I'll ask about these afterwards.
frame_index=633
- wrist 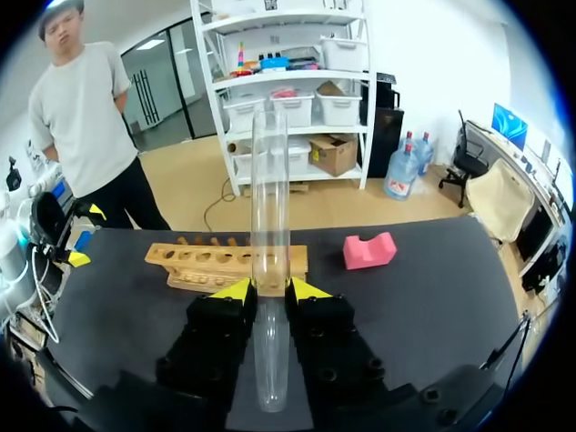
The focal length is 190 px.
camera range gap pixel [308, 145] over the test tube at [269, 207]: 1.35 m.
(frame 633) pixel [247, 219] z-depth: 1.51 m.
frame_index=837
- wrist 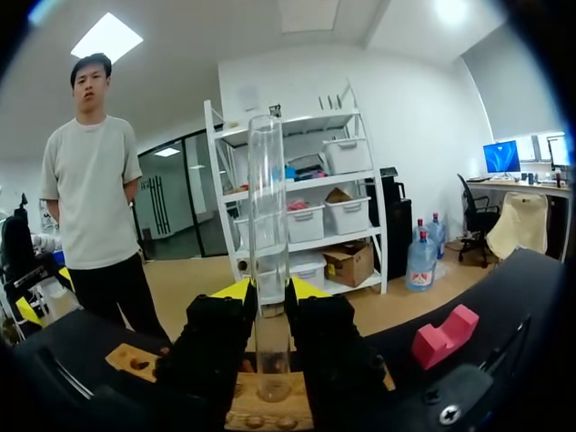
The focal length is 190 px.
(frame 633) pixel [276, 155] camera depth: 0.11 m.
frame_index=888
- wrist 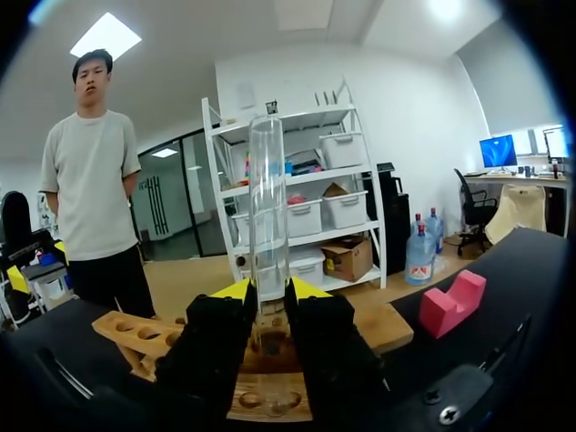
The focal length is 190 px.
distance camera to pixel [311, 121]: 1.47 m.
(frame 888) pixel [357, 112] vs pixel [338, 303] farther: Pixel [357, 112].
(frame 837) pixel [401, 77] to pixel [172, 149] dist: 3.82 m.
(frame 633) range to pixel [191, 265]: 0.22 m.
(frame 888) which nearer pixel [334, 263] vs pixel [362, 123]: Pixel [362, 123].
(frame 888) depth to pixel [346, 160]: 1.24 m.
